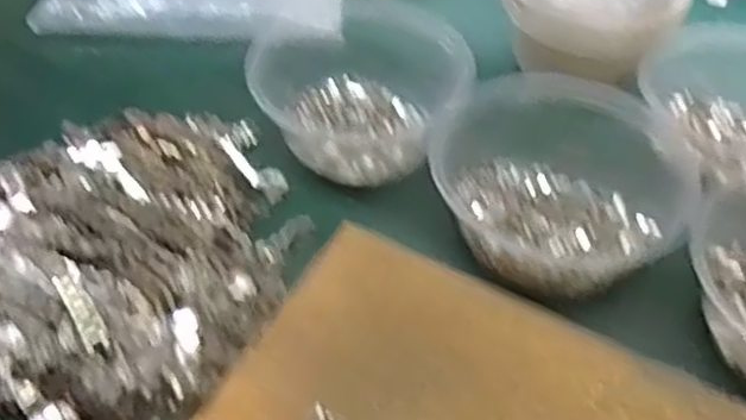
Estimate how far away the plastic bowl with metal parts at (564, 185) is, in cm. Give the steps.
Opposite edges: (430, 175), (699, 175)
True size ≈ 15.3 cm
Size in the image = 699 − 430 = 269 px
Focal length ≈ 800 px
Depth = focal length × true size / size in the image = 800 × 15.3 / 269 = 45.5 cm
